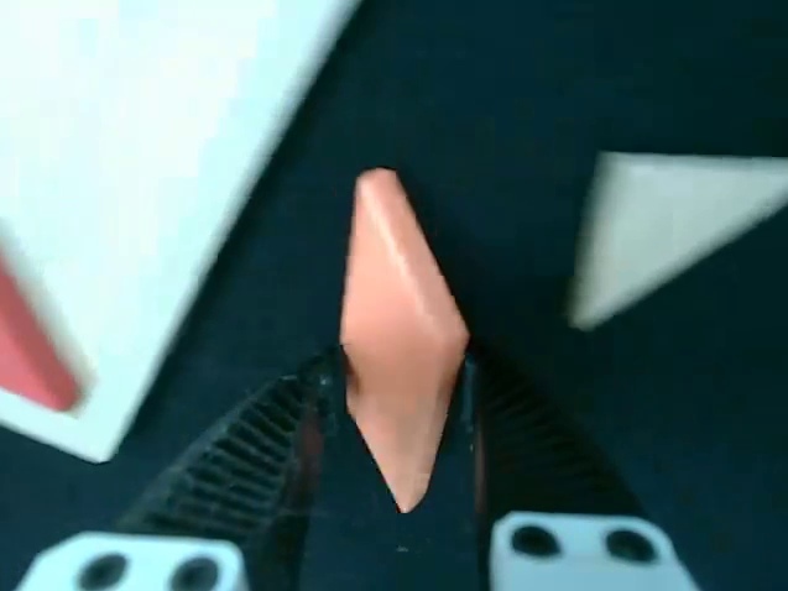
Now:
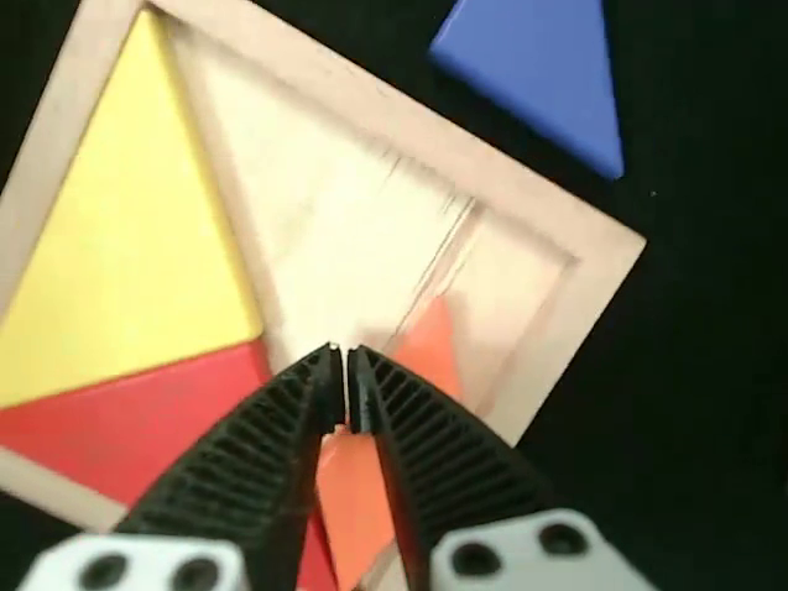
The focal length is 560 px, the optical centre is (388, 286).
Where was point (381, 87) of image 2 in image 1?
out of view
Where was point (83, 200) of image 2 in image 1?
out of view
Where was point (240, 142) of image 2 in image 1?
out of view
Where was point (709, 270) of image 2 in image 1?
[467, 29]
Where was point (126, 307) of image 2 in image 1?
out of view
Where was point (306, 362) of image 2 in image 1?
on the gripper
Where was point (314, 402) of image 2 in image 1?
on the gripper
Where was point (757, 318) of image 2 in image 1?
[530, 99]
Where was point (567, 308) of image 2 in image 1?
[269, 74]
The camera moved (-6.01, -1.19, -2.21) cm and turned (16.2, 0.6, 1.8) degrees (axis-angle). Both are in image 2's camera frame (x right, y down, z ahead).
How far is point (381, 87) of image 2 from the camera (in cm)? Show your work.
Match in image 1: out of view, so can't triangulate
Estimated depth ≈ 11.4 cm
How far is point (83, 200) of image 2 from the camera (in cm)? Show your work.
Match in image 1: out of view, so can't triangulate
Estimated depth ≈ 11.9 cm
